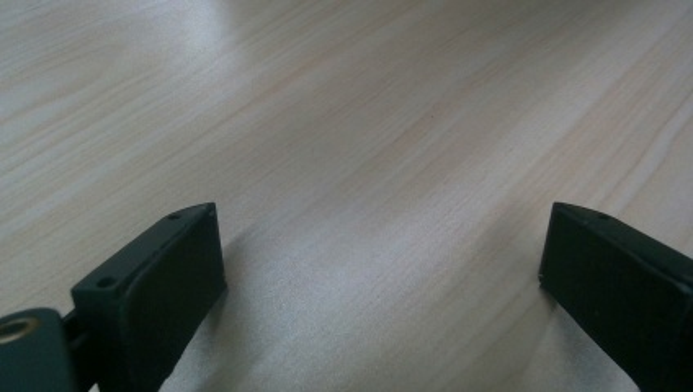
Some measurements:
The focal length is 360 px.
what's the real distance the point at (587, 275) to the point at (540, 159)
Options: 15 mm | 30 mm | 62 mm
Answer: 62 mm
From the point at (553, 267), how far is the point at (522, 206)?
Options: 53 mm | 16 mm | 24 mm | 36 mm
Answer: 36 mm
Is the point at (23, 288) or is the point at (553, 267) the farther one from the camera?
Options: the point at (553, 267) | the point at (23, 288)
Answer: the point at (23, 288)
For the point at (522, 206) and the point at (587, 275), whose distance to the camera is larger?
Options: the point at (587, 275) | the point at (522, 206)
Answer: the point at (522, 206)
